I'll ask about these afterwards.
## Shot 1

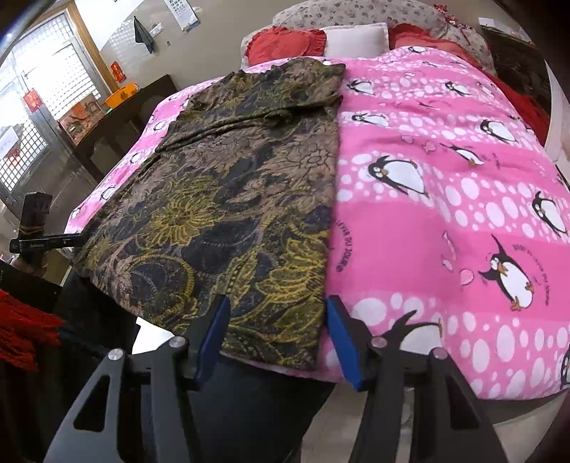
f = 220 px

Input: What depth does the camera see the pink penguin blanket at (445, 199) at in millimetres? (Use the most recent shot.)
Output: 142 mm
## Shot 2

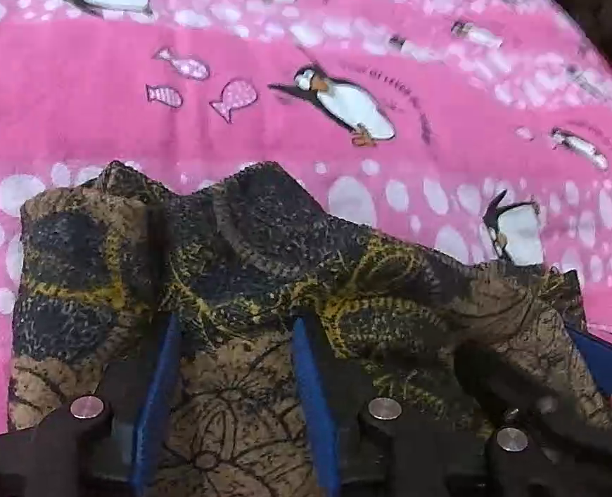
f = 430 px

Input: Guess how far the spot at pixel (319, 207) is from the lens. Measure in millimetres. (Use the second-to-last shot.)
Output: 160 mm
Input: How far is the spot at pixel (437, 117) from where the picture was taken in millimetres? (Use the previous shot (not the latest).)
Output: 200 mm
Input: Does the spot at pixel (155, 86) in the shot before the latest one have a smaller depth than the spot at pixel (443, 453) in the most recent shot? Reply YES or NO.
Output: NO
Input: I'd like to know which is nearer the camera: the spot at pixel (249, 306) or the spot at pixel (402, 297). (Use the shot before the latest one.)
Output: the spot at pixel (402, 297)
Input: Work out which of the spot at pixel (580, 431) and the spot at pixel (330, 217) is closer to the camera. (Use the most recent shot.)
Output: the spot at pixel (580, 431)
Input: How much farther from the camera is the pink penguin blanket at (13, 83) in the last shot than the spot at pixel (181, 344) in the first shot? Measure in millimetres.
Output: 48 mm
